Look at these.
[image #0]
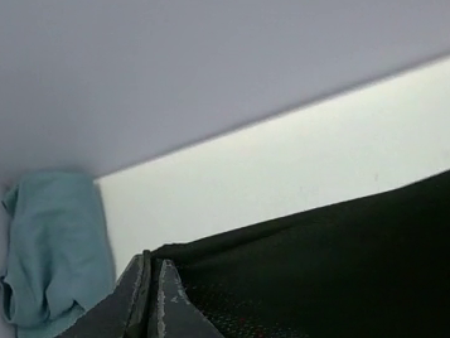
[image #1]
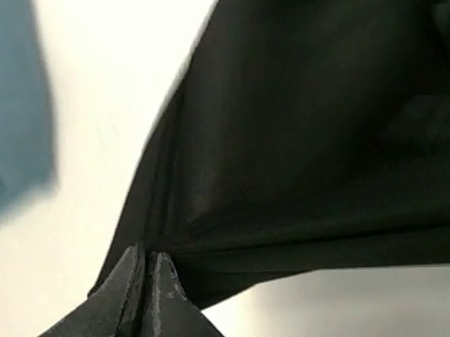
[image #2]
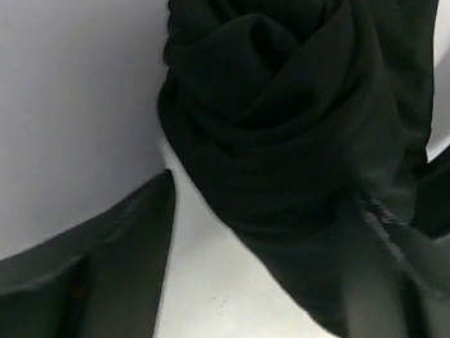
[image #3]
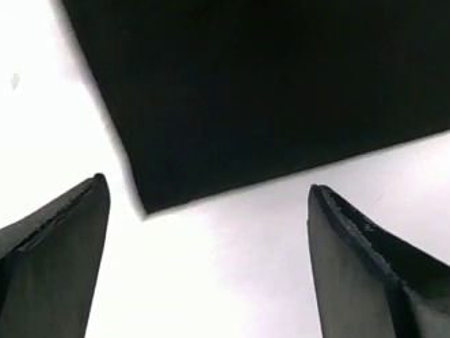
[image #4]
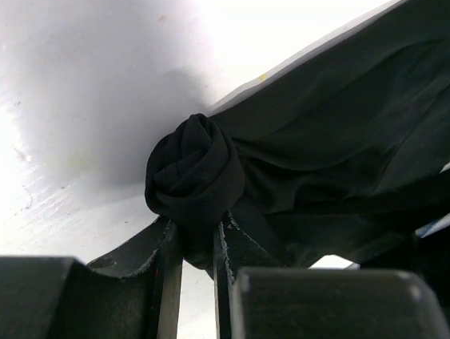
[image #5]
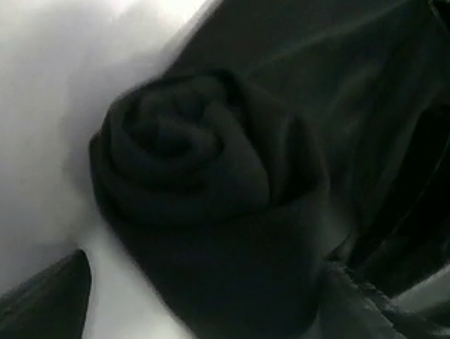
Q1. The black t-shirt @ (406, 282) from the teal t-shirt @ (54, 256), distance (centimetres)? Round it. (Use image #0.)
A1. 55 cm.

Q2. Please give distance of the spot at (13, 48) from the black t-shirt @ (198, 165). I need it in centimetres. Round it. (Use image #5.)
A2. 5 cm.

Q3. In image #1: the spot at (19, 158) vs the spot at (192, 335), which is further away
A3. The spot at (19, 158).

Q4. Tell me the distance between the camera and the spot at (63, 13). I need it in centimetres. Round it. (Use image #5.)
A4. 13 cm.

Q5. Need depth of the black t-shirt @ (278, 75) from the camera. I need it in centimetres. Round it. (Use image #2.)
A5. 12 cm.

